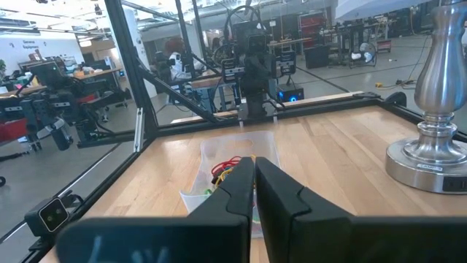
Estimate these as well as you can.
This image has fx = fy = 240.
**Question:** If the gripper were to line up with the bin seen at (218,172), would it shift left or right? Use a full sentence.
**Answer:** Relative to my fingers, the bin seen at (218,172) is on my left.

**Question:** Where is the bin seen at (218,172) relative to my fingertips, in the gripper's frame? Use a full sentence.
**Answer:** Using the gripper's own axes, the move from the fingertips to the bin seen at (218,172) is 0.037 m left, 0.170 m down and 0.289 m forward.

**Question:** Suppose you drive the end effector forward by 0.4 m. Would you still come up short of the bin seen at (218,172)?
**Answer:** No

